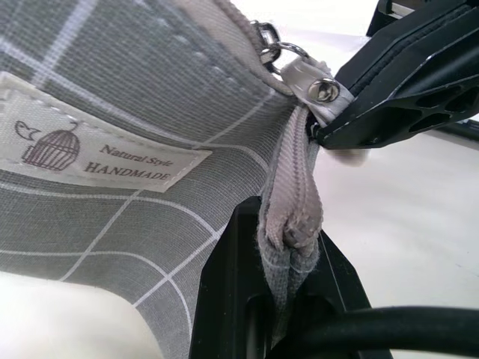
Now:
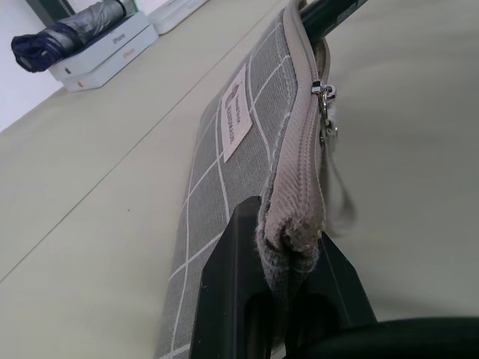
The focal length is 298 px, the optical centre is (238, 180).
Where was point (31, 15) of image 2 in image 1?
out of view
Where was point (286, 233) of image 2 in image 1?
on the gripper
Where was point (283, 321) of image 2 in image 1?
on the gripper
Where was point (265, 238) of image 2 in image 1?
on the gripper
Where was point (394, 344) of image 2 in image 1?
on the gripper
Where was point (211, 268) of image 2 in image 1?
on the gripper
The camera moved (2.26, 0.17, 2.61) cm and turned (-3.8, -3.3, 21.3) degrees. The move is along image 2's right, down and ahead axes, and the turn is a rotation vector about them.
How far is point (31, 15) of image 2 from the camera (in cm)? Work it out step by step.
Match in image 1: out of view, so can't triangulate
Depth by eye ≈ 73.1 cm
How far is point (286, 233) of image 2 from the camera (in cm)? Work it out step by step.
Match in image 1: it moves with the camera, so can't triangulate
Depth by eye ≈ 6.0 cm
